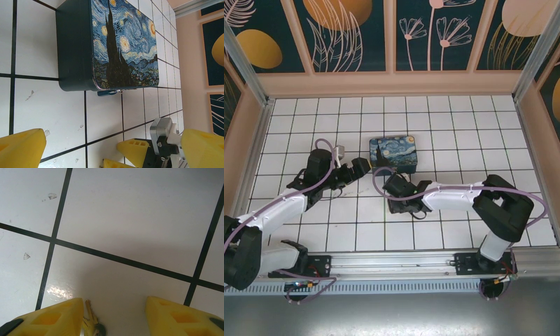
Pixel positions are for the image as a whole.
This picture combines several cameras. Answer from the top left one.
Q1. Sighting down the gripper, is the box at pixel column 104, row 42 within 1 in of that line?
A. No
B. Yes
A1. A

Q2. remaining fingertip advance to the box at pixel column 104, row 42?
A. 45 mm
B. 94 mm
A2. B

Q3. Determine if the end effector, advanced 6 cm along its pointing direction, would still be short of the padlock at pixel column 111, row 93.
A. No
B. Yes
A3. B

